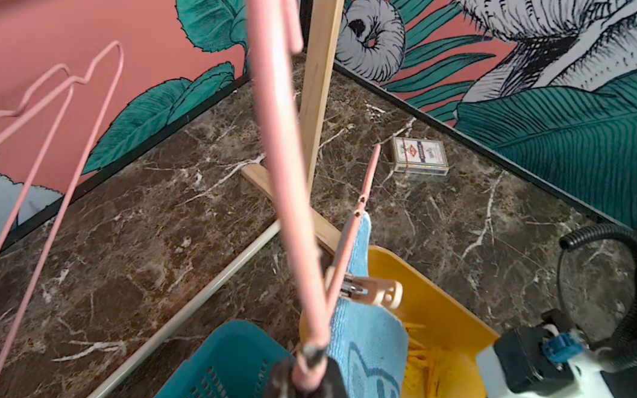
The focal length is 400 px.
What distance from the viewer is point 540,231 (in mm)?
656

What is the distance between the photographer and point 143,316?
0.505m

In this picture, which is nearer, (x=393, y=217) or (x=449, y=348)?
(x=449, y=348)

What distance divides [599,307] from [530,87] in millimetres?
330

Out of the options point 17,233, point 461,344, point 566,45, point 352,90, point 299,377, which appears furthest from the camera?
point 352,90

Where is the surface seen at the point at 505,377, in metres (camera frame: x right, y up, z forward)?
(0.115, -0.101, 0.272)

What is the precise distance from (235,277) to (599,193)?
630 millimetres

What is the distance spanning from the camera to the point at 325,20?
0.367 meters

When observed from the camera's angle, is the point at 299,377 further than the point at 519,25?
No

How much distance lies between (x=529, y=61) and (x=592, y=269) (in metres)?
0.313

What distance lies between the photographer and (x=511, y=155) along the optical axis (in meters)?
0.790

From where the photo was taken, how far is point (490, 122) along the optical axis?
77.4 centimetres

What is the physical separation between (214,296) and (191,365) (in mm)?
149

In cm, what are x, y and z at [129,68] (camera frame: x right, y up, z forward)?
(-28.9, 18.8, 58.4)

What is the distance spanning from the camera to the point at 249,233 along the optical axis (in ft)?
1.915

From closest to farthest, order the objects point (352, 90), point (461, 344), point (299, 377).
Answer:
1. point (299, 377)
2. point (461, 344)
3. point (352, 90)

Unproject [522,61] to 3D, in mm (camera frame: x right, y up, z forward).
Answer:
(339, 219, 675)

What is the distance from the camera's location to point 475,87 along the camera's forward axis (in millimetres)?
752

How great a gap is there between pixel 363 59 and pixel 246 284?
0.545 meters

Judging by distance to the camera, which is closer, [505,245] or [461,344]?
[461,344]

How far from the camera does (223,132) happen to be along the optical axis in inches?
27.02

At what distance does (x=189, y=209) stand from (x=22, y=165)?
22.9 centimetres

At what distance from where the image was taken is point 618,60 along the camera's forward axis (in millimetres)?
595
